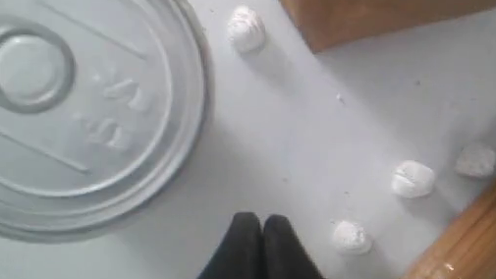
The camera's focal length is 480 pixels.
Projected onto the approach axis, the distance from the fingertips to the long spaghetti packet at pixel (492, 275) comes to 0.094 m.
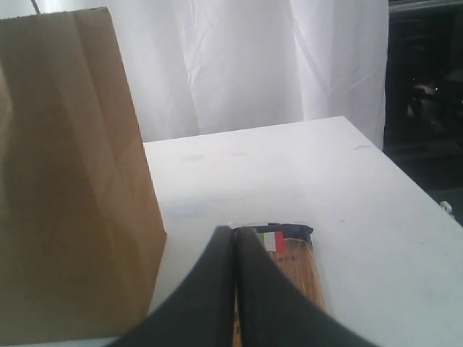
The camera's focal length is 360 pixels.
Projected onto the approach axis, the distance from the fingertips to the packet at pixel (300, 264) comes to 0.186 m.
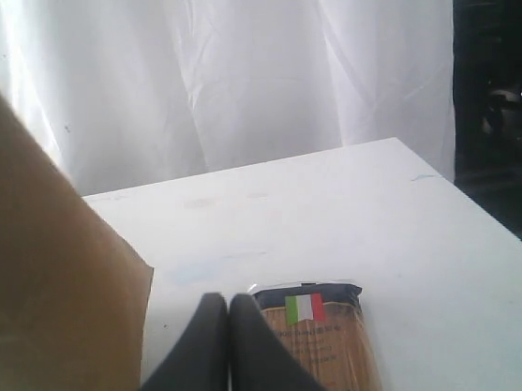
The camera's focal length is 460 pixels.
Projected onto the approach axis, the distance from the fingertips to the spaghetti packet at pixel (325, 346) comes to 0.162 m.
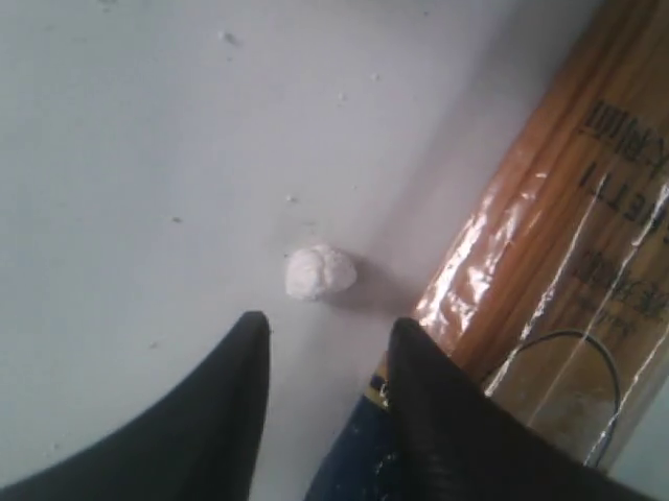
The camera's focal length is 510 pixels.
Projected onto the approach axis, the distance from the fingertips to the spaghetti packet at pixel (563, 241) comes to 0.028 m.
